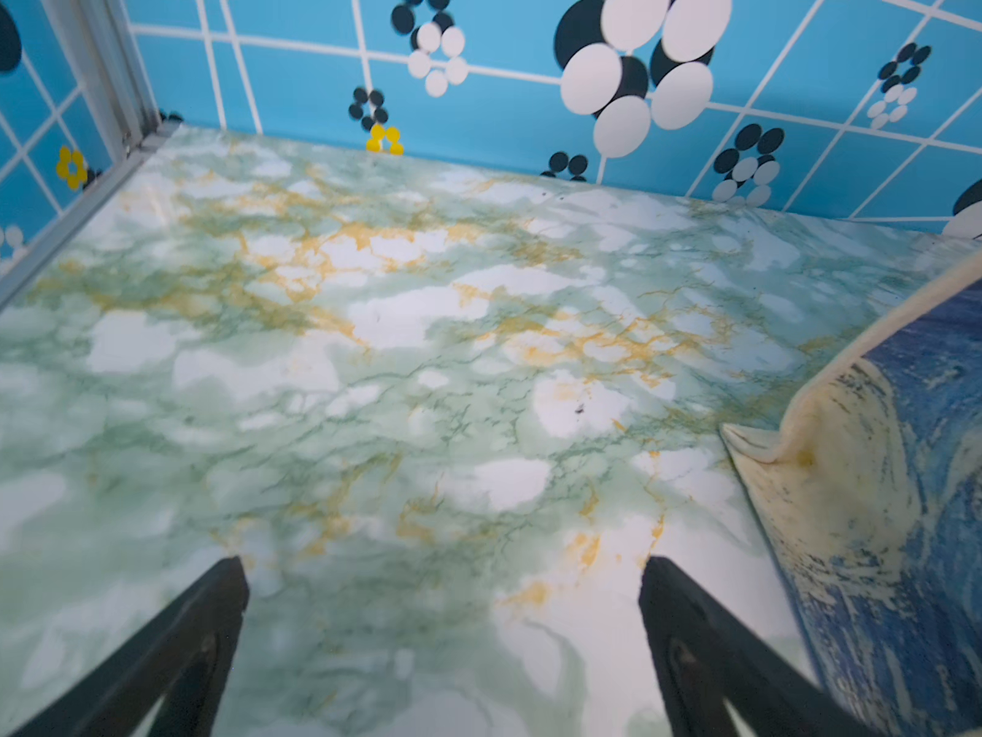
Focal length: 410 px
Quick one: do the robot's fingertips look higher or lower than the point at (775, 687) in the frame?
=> higher
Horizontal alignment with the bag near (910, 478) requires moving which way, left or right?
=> right
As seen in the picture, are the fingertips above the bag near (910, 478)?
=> no
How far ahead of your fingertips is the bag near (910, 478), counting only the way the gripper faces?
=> 61 millimeters
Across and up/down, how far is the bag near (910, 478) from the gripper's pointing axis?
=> 189 millimeters to the right, then 30 millimeters down
